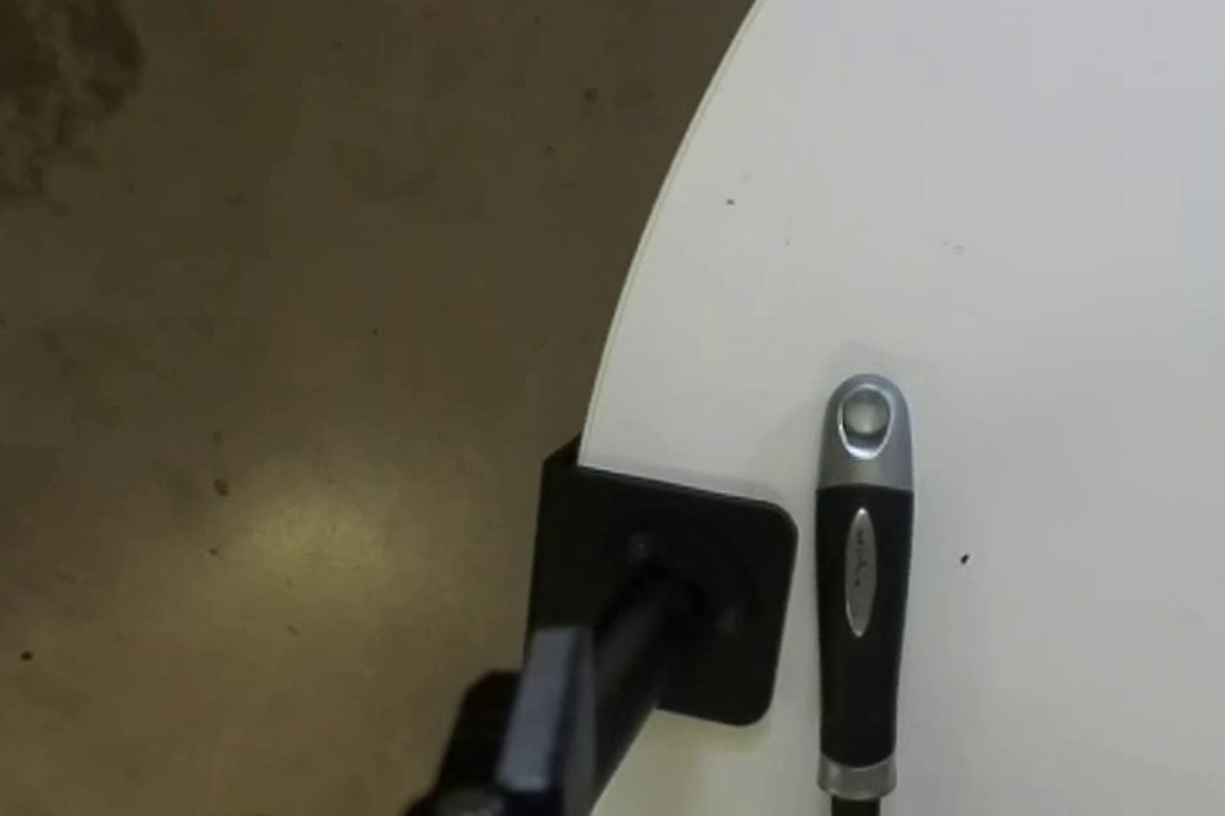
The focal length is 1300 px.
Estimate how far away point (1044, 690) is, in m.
0.410
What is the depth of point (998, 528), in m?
0.401
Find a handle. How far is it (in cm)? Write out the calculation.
Location: (866, 420)
Endpoints: (851, 799), (871, 376)
Span in the image = sqrt((871 - 851)**2 + (799 - 376)**2) = 423 px
True span ~ 13.0 cm
Depth = focal length * true span / span in the image = 1300 * 13.0 / 423 = 40.0 cm
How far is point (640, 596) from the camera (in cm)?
40.1
